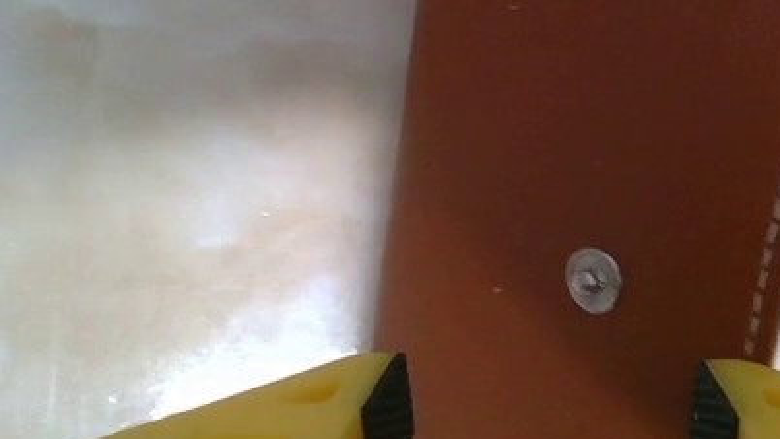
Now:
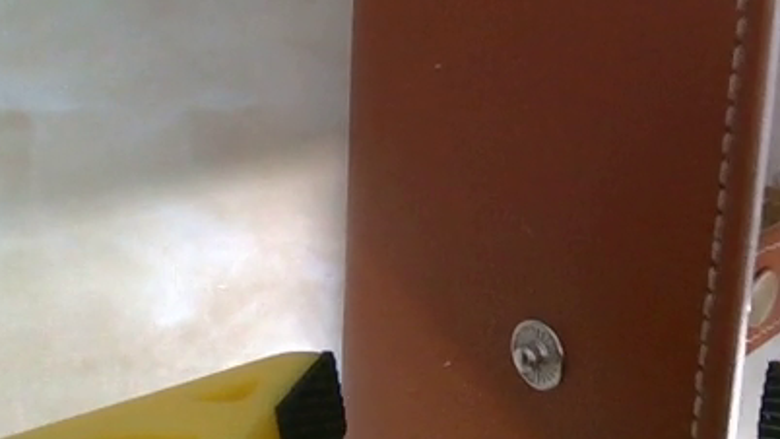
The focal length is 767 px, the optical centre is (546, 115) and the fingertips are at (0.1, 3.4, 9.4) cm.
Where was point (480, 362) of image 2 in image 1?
[532, 288]
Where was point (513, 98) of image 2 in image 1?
[597, 37]
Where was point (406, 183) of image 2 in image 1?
[473, 118]
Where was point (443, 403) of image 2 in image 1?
[494, 327]
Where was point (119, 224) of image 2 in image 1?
[171, 143]
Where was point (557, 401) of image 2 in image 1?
[612, 325]
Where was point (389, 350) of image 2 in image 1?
[437, 278]
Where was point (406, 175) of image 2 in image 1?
[474, 110]
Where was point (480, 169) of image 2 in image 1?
[555, 105]
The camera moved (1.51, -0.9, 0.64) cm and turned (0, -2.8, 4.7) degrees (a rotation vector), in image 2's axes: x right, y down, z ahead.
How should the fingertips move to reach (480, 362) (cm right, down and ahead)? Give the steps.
In image 1: (532, 288)
Lens distortion: small
Corrected for the turn = (532, 288) rotated by (0, 2.8, -4.7) degrees = (584, 287)
Disparity in x = 584 − 480 = 104 px
Pixels from centre = 584 − 546 = 38 px
Depth = (focal length × move right − pixels from centre × move ahead) / disparity = (767 × 1.51 − 38 × 0.64) / 104 = (1158.17 − 24.32) / 104 = 1133.85 / 104 = 10.9 cm
Right of the camera = (x − centre x) × depth / focal length = (480 − 546) × 10.9 / 767 = -0.9 cm
Down from the camera = (y − centre y) × depth / focal length = (362 − 115) × 10.9 / 767 = 3.5 cm
From the fingertips = (right, down, depth) − fingertips = (-0.9, 3.5, 10.9) − (0.1, 3.4, 9.4) = (-1.0, 0.1, 1.5) cm
Between the fingers? maybe
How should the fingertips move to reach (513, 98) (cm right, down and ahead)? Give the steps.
In image 1: (597, 37)
Lens distortion: small
Corrected for the turn = (597, 37) rotated by (0, 2.8, -4.7) degrees = (628, 31)
Disparity in x = 628 − 513 = 115 px
Pixels from centre = 628 − 546 = 82 px
Depth = (focal length × move right − pixels from centre × move ahead) / disparity = (767 × 1.51 − 82 × 0.64) / 115 = (1158.17 − 52.48) / 115 = 1105.69 / 115 = 9.6 cm
Right of the camera = (x − centre x) × depth / focal length = (513 − 546) × 9.6 / 767 = -0.4 cm
Down from the camera = (y − centre y) × depth / focal length = (98 − 115) × 9.6 / 767 = -0.2 cm
From the fingertips = (right, down, depth) − fingertips = (-0.4, -0.2, 9.6) − (0.1, 3.4, 9.4) = (-0.5, -3.6, 0.2) cm
Between the fingers? no
